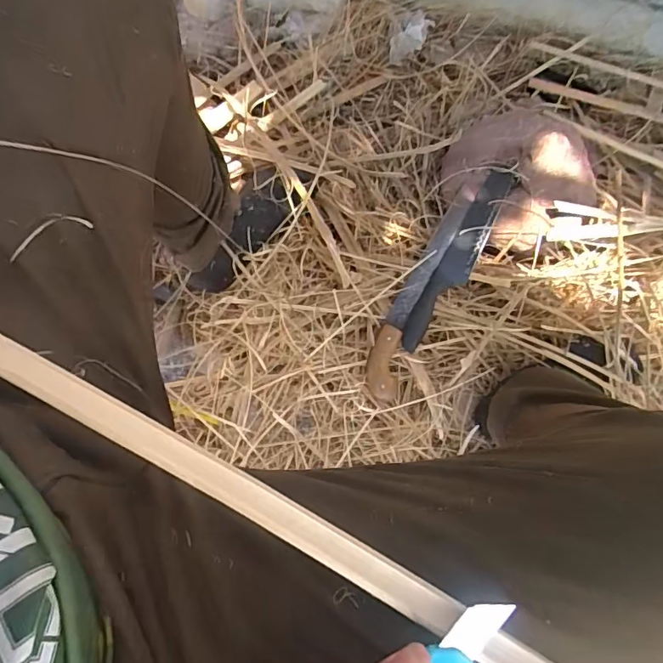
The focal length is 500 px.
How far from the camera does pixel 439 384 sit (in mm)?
682

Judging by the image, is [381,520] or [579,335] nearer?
[381,520]

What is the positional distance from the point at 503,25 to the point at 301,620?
927 millimetres

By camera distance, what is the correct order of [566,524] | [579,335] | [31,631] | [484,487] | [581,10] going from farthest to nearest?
[581,10], [579,335], [484,487], [566,524], [31,631]

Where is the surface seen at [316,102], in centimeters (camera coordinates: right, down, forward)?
(-2.4, -37.3, 81.4)

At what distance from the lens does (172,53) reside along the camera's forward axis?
1.154ft

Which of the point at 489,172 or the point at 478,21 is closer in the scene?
the point at 489,172

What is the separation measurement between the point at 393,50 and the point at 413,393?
607mm

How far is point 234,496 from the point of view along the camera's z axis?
0.23m

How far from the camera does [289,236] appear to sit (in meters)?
0.72

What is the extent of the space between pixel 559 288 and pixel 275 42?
623 mm

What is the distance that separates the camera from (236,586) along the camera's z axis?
267 mm

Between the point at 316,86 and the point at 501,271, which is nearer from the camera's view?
the point at 501,271

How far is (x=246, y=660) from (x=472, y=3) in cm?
95.4

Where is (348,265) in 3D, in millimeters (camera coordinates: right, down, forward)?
(25, -93, 703)

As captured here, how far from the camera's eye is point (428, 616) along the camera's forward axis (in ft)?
0.72

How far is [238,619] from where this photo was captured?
0.26 metres

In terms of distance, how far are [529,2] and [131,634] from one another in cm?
96.7

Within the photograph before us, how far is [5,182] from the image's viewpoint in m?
0.29

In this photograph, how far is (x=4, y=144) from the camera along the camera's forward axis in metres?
0.27

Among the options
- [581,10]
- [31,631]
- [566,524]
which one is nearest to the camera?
[31,631]

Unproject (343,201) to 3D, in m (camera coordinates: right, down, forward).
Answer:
(0.018, -0.193, 0.738)

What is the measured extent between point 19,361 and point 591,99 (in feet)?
2.94
